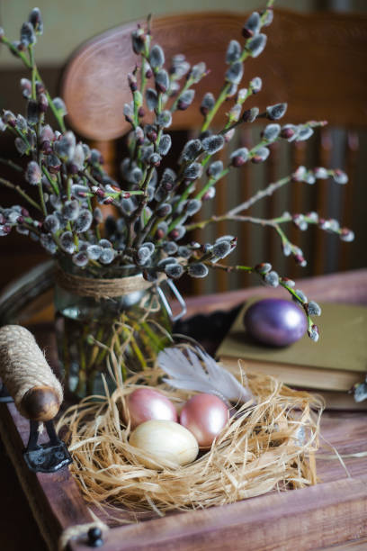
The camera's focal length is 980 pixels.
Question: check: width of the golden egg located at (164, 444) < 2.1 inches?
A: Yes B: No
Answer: A

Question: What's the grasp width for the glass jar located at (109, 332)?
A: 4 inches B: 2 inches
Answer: A

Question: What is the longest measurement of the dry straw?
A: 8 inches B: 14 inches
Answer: A

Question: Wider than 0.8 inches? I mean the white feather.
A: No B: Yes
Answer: B

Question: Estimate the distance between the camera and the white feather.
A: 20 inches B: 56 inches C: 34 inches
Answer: C

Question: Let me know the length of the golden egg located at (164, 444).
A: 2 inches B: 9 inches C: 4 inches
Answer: A

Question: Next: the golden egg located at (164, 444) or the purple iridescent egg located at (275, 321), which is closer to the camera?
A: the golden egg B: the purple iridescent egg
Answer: A

